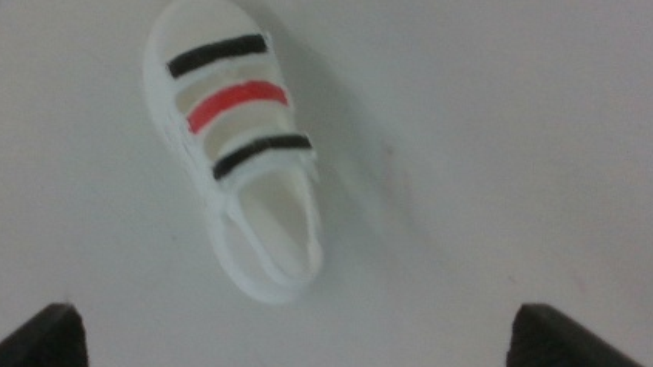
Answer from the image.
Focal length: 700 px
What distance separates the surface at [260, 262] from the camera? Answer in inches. About 11.6 in.
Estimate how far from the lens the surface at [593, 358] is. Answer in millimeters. About 100 mm.
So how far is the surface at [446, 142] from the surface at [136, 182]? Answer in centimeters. About 14.5 cm.
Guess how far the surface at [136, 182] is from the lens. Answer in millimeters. About 286 mm.
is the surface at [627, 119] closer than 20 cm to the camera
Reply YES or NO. NO.
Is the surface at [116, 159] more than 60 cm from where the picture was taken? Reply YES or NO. NO.
